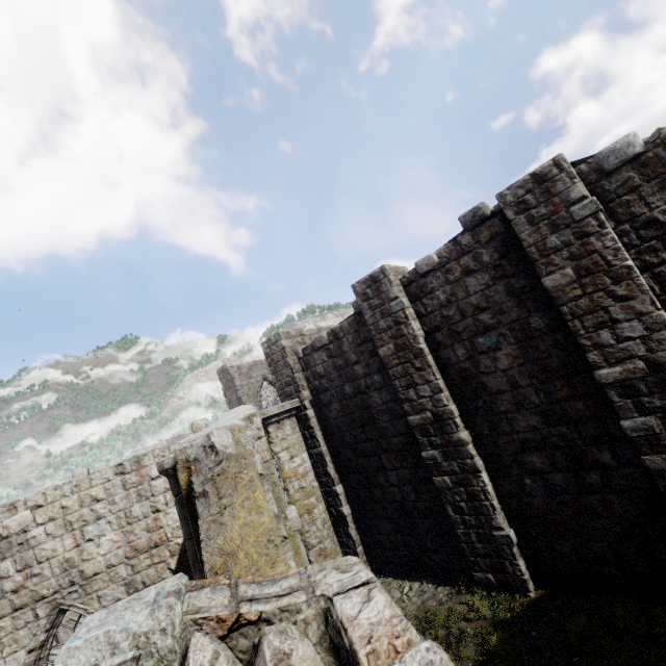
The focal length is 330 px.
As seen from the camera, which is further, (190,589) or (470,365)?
(470,365)

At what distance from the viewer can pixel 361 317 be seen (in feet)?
33.3

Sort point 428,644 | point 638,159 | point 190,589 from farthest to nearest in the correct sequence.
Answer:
point 638,159
point 190,589
point 428,644

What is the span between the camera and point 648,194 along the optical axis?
5887 millimetres

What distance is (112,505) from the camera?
872cm

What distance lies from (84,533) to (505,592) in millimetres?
10351

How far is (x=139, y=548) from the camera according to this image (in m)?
8.62

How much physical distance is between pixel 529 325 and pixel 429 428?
11.3 ft

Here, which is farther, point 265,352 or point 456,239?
point 265,352

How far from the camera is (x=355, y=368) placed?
1049cm

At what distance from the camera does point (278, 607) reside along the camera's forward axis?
1526 mm

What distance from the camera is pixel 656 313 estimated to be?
5.68 meters

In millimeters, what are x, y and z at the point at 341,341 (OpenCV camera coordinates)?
(286, 286, 10758)

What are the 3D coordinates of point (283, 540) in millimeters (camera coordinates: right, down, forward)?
(-438, 1840, 2951)

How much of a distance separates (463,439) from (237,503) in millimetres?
6392

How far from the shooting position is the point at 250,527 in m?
2.96

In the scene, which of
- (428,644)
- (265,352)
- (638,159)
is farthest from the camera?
(265,352)

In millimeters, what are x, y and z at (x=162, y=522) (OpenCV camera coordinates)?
(-4539, 5066, 8883)

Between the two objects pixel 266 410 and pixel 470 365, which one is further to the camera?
pixel 266 410

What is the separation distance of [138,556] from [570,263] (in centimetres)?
1212

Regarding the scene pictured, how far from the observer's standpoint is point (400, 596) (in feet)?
30.2

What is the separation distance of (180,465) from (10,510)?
728 cm

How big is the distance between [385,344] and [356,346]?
138 cm
